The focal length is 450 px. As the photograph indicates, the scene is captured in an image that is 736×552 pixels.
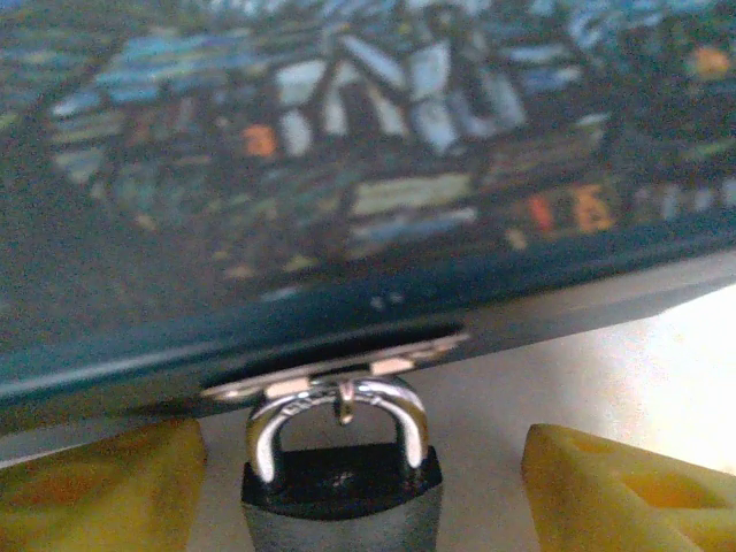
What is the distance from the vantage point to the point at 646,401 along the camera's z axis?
3.84 inches

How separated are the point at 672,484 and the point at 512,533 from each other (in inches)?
1.28

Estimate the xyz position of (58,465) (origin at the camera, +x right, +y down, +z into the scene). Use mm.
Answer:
(-49, 30, 72)

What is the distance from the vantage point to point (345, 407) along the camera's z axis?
69mm

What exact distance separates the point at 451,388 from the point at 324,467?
0.03m

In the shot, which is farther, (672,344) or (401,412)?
(672,344)

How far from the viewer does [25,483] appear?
2.61 inches

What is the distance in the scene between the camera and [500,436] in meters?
0.10

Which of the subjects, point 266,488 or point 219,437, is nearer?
point 266,488

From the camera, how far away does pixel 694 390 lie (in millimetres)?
98

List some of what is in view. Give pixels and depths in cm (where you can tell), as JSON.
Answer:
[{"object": "blue painted tin", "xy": [346, 174]}, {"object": "dark padlock", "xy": [342, 482], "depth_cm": 7.4}]

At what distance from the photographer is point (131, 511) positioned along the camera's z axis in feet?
0.22

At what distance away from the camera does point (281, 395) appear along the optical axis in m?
0.07

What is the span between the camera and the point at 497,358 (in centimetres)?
10.0

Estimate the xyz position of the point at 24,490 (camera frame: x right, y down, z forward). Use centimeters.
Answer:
(-4.9, 3.1, 6.6)

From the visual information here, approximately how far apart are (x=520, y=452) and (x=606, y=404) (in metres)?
0.02

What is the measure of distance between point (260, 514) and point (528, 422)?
5.8cm
